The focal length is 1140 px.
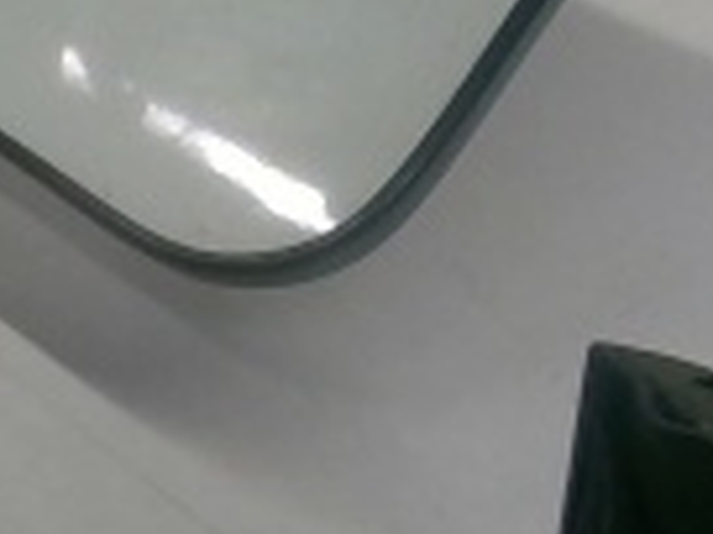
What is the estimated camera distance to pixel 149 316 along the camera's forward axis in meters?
0.208

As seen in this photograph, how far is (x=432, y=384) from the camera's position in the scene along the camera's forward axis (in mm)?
214

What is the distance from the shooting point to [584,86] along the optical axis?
12.05 inches

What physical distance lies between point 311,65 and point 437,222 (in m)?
0.078

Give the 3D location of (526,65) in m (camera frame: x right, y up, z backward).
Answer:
(0.040, 0.050, -0.307)

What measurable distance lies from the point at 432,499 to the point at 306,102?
0.069 metres

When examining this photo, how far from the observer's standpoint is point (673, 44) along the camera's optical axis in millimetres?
332

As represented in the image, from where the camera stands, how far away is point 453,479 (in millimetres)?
199

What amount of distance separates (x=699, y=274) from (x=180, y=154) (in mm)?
127

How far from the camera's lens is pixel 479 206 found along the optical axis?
0.259 m

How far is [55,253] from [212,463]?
56 millimetres

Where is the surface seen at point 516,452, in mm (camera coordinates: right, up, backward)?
(27, -33, -207)

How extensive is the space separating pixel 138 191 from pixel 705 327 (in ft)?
0.404

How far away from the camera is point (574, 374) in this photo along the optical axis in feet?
0.741

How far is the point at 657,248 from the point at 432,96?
0.103 metres

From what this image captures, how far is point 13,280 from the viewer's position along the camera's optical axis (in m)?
0.206

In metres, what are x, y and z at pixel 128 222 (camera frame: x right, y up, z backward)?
(-0.036, 0.007, -0.180)

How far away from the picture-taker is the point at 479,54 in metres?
0.176
